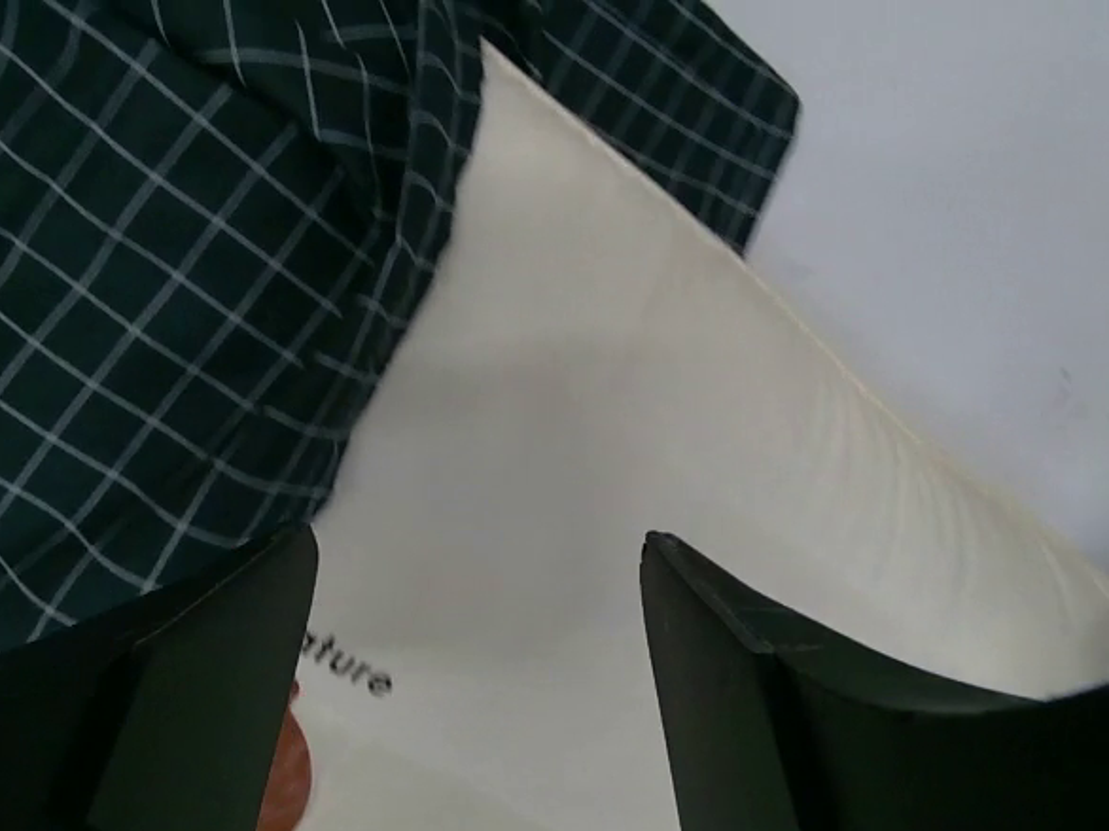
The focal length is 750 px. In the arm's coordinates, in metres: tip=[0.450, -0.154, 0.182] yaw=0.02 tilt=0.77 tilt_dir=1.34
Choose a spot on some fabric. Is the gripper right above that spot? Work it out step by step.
Fabric: pixel (176, 209)
Going straight down, the gripper lands at: (390, 439)
Offset right in the image: about -0.061 m
Offset up in the image: about 0.071 m
Image right, in the arm's axes = (cos(yaw), sin(yaw)) = (cos(0.02), sin(0.02)) = (1.000, 0.020)
Image up, in the arm's axes = (-sin(yaw), cos(yaw)) = (-0.020, 1.000)
Move = offset right * image right + offset up * image up = -0.061 * (1.000, 0.020) + 0.071 * (-0.020, 1.000) = (-0.062, 0.070) m
Target = tip + move = (0.450, -0.154) + (-0.062, 0.070) = (0.388, -0.084) m
Distance to move = sqrt((-0.062)^2 + 0.070^2) = 0.094 m
Lined up (within 0.02 m)? 0.094 >= 0.02, so no
